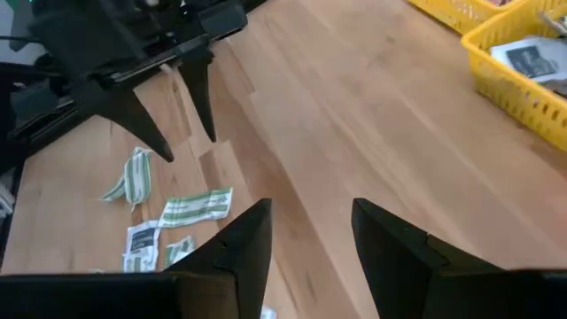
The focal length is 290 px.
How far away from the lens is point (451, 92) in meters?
0.268

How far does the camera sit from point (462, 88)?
0.872 feet

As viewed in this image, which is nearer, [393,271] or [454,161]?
[393,271]

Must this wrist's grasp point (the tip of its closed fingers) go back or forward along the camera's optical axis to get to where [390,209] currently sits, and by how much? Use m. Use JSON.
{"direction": "forward", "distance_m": 0.130}

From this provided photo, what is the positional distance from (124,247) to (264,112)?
0.223 meters

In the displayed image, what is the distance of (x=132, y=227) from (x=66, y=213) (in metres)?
0.134

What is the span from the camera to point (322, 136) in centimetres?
29.9

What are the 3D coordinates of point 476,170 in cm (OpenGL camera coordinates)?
(15.1, -0.9, -22.8)

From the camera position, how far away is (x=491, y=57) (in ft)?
0.679

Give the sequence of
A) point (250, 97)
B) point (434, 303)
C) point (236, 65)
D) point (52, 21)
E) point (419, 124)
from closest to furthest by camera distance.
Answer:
point (434, 303) < point (52, 21) < point (419, 124) < point (250, 97) < point (236, 65)

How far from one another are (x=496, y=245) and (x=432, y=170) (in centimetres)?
7.0

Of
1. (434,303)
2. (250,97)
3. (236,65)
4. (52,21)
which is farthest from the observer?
(236,65)

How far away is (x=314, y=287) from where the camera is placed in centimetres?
23.1

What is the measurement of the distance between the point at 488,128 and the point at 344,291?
18.0 centimetres

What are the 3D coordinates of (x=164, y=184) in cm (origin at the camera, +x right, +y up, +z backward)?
(-14.9, -3.1, -34.9)

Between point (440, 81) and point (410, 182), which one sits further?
point (440, 81)

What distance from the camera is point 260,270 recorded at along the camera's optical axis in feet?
0.268

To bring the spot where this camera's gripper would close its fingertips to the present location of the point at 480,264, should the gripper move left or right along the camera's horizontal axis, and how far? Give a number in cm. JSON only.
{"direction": "right", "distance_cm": 3.0}

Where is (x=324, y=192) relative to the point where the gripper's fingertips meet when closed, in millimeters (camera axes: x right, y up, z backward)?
(24, -12, -158)

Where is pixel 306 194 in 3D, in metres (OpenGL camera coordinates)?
(0.018, -0.033, -0.274)

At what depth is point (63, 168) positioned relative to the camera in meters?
0.446

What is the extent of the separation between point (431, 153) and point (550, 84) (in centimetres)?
9.0

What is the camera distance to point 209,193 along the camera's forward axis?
0.316m

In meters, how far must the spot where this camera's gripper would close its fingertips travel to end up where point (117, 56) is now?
0.151

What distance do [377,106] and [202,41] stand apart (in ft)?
0.576

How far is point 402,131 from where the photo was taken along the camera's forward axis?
268mm
